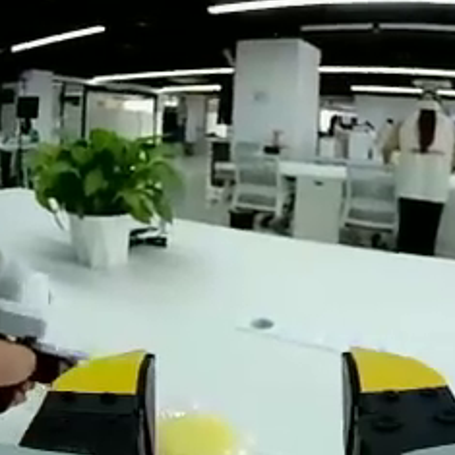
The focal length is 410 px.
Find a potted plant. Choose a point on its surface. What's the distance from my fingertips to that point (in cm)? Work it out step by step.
Where the fingertips would meet: pixel (280, 340), depth ≈ 12.8 cm
Potted plant: pixel (109, 181), depth ≈ 84.7 cm
Forward = object depth - fingertip depth = 84.7 - 12.8 = 71.9 cm
Right of the fingertips ≈ -30.6 cm
Down from the fingertips ≈ -4.0 cm
Total distance = √(forward² + right² + down²) = √(71.9² + (-30.6)² + (-4.0)²) = 78.2 cm
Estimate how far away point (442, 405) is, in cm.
6.5
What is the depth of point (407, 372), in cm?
8.2
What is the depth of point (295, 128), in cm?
545.0
